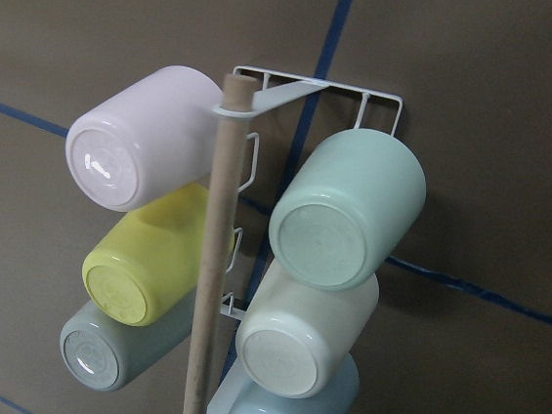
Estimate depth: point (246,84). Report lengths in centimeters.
19.2cm
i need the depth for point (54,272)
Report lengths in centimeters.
49.3cm
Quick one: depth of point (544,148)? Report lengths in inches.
12.8in
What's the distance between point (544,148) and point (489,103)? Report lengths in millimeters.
50mm
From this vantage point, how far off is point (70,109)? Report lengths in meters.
0.421m
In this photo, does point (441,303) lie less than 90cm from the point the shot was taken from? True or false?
True
